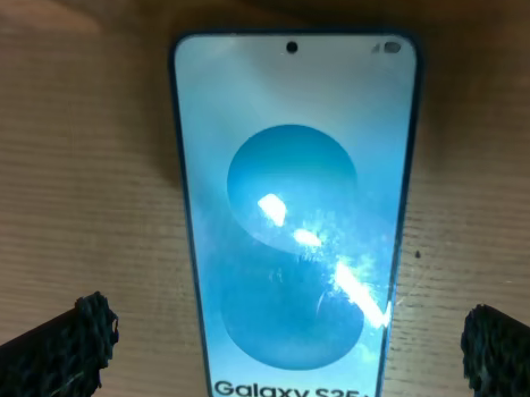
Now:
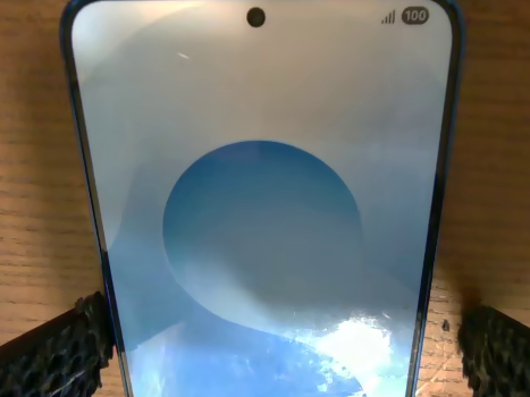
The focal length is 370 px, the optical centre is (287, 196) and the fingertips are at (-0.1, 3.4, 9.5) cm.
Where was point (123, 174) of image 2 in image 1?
[203, 145]
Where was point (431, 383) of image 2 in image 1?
[408, 297]
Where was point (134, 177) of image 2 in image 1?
[210, 146]
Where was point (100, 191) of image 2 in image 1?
[187, 158]
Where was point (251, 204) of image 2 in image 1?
[285, 165]
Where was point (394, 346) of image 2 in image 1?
[379, 265]
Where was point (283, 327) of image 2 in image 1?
[304, 249]
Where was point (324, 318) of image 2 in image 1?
[331, 243]
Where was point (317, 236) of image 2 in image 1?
[327, 187]
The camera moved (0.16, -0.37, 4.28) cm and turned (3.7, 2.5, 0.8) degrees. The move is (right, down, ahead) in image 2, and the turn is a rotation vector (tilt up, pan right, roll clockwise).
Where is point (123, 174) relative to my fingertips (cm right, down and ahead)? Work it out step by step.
Same point in image 1: (203, 145)
Lens distortion: small
Without the rotation = (203, 145) rotated by (-3.7, -2.5, -0.8) degrees = (186, 170)
Shift in x = 186 - 123 = 63 px
Pixels from centre = 186 - 287 = -101 px
Depth = (focal length * move right - pixels from centre * move ahead) / shift = (370 * 0.16 - (-101) * 4.28) / 63 = (59.2 - (-432.28)) / 63 = 491.48 / 63 = 7.8 cm
Right of the camera = (x - centre x) * depth / focal length = (123 - 287) * 7.8 / 370 = -3.5 cm
Down from the camera = (y - centre y) * depth / focal length = (174 - 196) * 7.8 / 370 = -0.5 cm
Offset = (right, down, depth) - fingertips = (-3.5, -0.5, 7.8) - (-0.1, 3.4, 9.5) = (-3.4, -3.9, -1.7) cm
Between the fingers? no
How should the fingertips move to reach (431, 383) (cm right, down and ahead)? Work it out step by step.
Same point in image 1: (408, 297)
Lens distortion: small
Without the rotation = (408, 297) rotated by (-3.7, -2.5, -0.8) degrees = (394, 320)
Shift in y = 320 - 383 = -63 px
Pixels from centre = 320 - 196 = 124 px
Depth = (focal length * move down - pixels from centre * move ahead) / shift = (370 * (-0.37) - 124 * 4.28) / (-63) = (-136.9 - 530.72) / (-63) = -667.62 / (-63) = 10.6 cm
Right of the camera = (x - centre x) * depth / focal length = (431 - 287) * 10.6 / 370 = 4.1 cm
Down from the camera = (y - centre y) * depth / focal length = (383 - 196) * 10.6 / 370 = 5.4 cm
Offset = (right, down, depth) - fingertips = (4.1, 5.4, 10.6) - (-0.1, 3.4, 9.5) = (4.2, 2.0, 1.1) cm
Between the fingers? no
